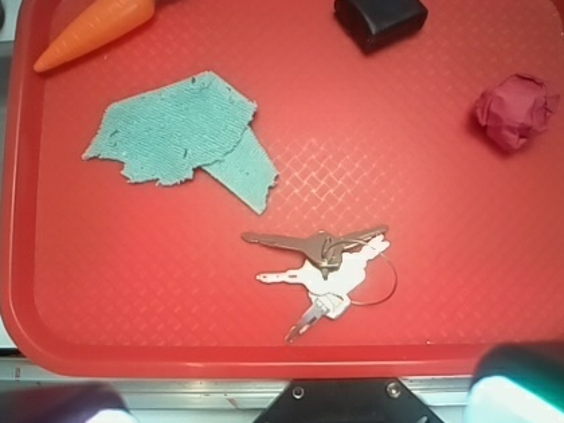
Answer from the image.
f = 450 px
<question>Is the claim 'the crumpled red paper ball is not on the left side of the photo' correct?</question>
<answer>yes</answer>
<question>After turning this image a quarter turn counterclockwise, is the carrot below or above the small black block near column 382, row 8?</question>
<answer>below</answer>
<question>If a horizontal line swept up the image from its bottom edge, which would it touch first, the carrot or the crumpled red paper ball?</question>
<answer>the crumpled red paper ball</answer>
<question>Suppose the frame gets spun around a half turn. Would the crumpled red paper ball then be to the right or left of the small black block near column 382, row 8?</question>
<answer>left</answer>
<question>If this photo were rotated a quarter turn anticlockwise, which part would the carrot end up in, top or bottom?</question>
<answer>bottom</answer>
